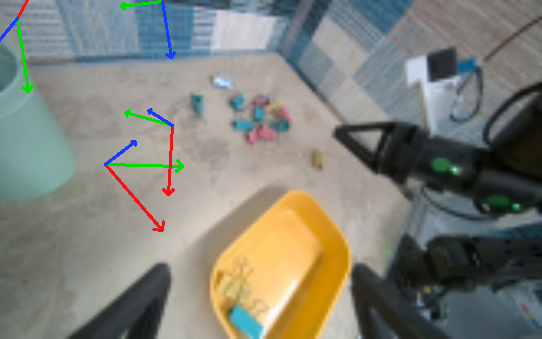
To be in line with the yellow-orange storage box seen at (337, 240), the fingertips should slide 6 inches to the right.
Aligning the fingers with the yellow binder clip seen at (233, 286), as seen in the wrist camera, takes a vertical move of 8 inches down.
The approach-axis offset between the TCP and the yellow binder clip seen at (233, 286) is 5 inches.
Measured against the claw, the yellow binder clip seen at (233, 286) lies left.
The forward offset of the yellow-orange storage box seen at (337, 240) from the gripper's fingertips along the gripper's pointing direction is 8 inches.
